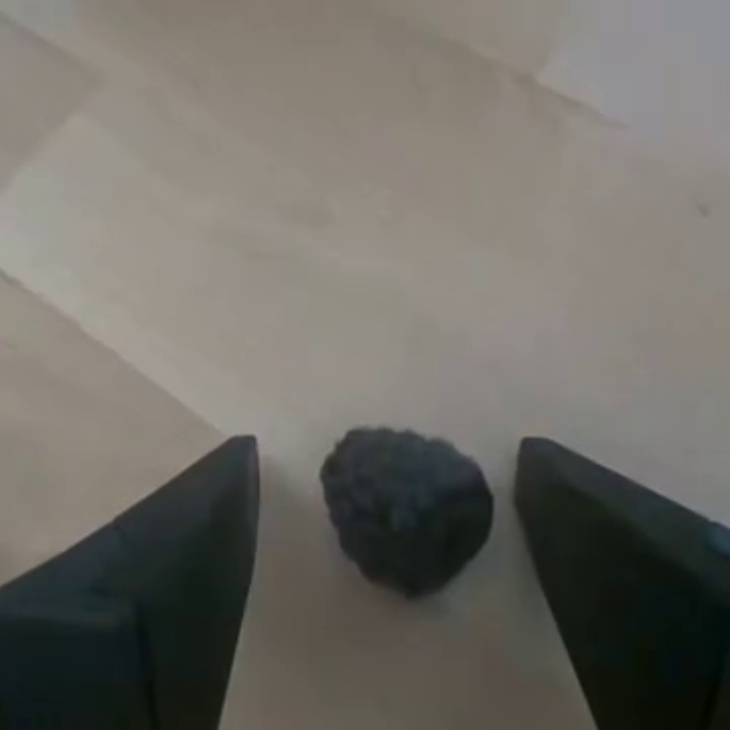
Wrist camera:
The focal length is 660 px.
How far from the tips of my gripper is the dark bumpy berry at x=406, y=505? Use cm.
Something like 0.9 cm.
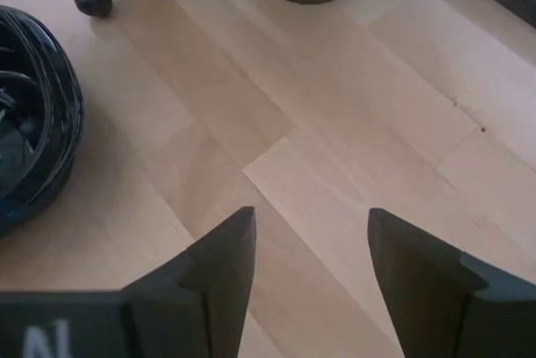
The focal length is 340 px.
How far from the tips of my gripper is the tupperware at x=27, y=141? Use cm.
Something like 20.8 cm.
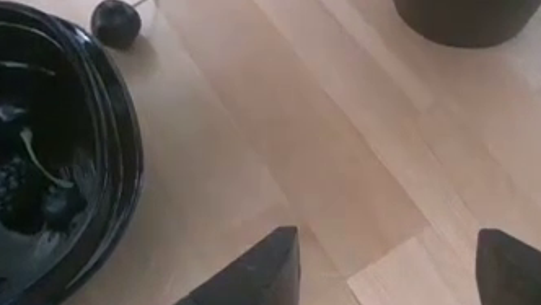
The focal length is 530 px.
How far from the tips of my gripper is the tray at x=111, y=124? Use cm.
Something like 14.5 cm.
